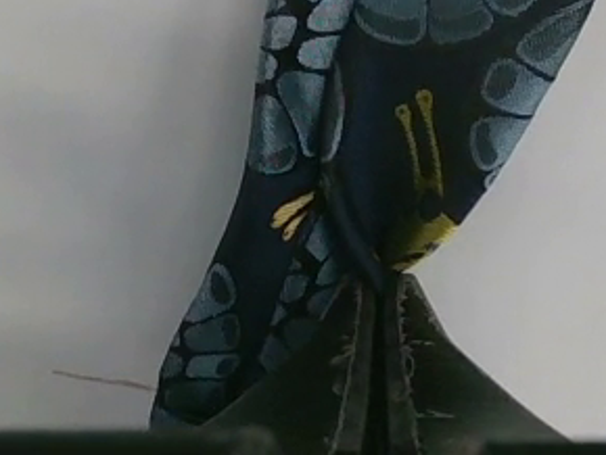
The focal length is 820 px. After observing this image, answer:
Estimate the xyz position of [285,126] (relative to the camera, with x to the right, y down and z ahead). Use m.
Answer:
(-0.003, -0.018, 0.144)

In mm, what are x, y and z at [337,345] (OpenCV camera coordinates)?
(5, 15, 107)

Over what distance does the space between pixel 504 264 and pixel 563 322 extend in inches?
0.71

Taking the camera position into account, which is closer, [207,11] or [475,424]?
[475,424]

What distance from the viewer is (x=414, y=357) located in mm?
100

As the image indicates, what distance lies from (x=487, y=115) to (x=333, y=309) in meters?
0.041

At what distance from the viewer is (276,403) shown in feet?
0.289

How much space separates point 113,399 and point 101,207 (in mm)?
45

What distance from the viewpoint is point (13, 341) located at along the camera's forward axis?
178 millimetres

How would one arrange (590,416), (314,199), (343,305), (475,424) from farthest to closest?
(590,416) > (314,199) > (343,305) > (475,424)

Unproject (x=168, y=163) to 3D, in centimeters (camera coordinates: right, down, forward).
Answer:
(-2.5, -1.2, 15.6)

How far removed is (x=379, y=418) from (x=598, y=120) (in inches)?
2.78

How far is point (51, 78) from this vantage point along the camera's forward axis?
15.2 cm

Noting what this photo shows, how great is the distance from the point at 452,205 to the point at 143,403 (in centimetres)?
8.6

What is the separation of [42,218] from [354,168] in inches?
2.56

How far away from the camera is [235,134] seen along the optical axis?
0.152m

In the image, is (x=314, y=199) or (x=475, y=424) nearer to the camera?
(x=475, y=424)

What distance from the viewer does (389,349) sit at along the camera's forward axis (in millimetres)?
107

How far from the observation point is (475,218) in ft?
0.502

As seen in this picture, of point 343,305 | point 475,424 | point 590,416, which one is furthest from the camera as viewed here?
point 590,416

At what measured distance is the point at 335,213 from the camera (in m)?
0.142

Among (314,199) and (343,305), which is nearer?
(343,305)

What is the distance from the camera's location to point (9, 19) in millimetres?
148
